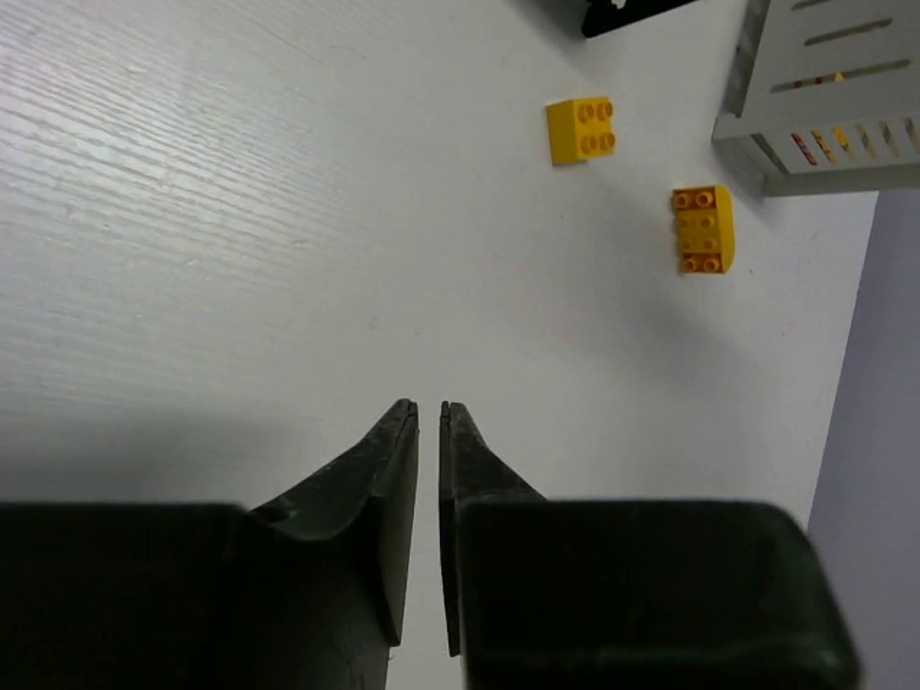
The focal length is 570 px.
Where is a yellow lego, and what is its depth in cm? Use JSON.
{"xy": [580, 121], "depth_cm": 30.2}
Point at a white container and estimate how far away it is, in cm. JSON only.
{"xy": [825, 121], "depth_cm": 36.3}
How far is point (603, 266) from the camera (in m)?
0.359
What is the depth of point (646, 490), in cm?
42.7
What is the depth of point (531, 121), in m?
0.305
